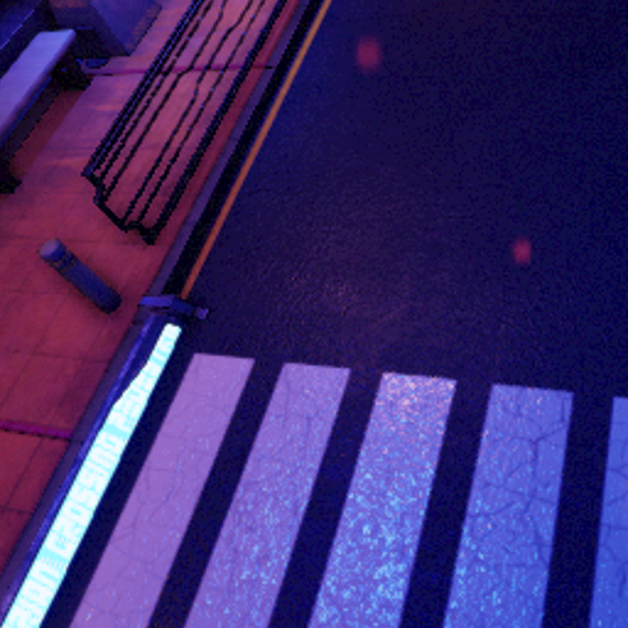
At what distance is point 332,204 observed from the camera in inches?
343

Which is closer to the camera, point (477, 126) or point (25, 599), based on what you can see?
point (25, 599)

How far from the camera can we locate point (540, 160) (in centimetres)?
783

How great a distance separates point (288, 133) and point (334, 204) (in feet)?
4.84

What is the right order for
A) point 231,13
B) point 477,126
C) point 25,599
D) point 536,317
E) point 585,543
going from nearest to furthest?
point 585,543
point 536,317
point 25,599
point 477,126
point 231,13

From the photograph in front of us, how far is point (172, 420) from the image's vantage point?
8096 millimetres

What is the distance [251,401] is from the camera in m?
7.83

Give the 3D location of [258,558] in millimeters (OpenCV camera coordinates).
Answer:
(-365, 1895, 7023)

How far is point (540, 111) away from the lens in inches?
322

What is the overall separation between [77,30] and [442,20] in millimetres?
5337

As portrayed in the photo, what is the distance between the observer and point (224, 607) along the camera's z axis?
6946 mm

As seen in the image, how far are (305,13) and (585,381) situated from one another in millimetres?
6679

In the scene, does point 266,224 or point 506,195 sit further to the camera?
point 266,224

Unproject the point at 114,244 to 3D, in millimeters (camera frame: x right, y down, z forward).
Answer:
(-2188, -873, 9467)

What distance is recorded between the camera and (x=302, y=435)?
7413mm

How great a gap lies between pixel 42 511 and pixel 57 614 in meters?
0.87

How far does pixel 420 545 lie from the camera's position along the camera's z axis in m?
6.48

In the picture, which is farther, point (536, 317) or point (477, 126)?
point (477, 126)

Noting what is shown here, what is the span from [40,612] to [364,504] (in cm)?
283

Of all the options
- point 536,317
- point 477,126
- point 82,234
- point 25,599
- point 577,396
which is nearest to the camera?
point 577,396

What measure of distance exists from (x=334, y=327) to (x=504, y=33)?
14.0 feet

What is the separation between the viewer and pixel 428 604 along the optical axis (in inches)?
246

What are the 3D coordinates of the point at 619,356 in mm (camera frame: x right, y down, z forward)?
(2595, 361, 6477)
